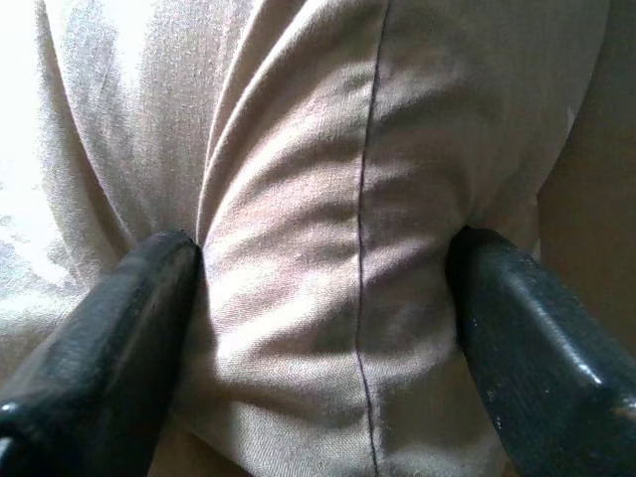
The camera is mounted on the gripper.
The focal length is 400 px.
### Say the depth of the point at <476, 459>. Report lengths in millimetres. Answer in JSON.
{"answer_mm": 84}

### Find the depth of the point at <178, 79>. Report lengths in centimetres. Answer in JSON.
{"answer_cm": 8.6}

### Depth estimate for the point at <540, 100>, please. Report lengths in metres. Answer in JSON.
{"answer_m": 0.090}

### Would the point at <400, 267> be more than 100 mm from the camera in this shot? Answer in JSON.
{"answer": false}

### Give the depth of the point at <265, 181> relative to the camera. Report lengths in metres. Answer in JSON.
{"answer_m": 0.078}

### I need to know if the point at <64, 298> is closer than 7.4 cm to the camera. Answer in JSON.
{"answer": false}

